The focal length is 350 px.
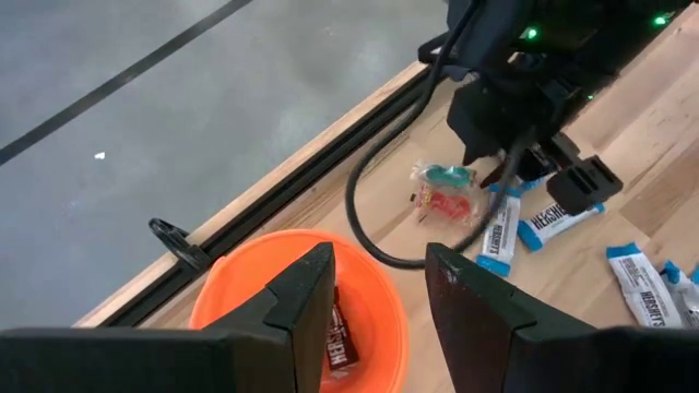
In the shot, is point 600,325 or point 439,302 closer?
point 439,302

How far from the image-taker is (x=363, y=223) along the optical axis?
1.234 feet

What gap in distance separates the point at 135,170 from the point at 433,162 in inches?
54.93

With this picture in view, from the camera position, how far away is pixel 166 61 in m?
1.594

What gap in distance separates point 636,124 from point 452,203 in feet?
0.772

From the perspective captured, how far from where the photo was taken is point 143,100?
1.526 metres

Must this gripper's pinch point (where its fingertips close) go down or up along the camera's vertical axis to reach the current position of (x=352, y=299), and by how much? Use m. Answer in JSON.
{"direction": "down", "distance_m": 0.056}

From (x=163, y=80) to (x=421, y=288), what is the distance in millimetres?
1630

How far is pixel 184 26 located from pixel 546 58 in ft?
6.046

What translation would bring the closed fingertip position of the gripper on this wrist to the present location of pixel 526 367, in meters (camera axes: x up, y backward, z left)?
(-0.008, 0.053, -0.018)

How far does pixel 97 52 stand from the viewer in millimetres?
1641

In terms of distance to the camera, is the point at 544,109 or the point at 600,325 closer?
the point at 544,109

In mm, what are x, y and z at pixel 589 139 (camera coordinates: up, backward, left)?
(68, -394, -267)

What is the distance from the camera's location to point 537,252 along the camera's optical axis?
354mm

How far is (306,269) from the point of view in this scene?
84 millimetres

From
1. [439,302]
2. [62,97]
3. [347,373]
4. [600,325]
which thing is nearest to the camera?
[439,302]

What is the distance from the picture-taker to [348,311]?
27.1cm

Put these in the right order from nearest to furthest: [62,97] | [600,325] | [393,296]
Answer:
[393,296], [600,325], [62,97]

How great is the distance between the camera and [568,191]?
0.266 metres

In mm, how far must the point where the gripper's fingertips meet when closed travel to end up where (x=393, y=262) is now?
249

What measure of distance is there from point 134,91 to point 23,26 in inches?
30.70

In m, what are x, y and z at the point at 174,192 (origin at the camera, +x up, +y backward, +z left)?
(0.026, -1.364, 0.687)

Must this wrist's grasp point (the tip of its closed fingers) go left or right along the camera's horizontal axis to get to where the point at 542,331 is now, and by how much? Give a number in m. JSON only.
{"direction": "right", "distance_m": 0.022}

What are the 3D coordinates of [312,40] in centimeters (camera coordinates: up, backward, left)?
(70.8, -157.3, 17.3)

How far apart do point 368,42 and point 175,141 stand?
3.030 ft

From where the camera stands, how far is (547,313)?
0.065 metres

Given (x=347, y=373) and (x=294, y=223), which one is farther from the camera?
(x=294, y=223)
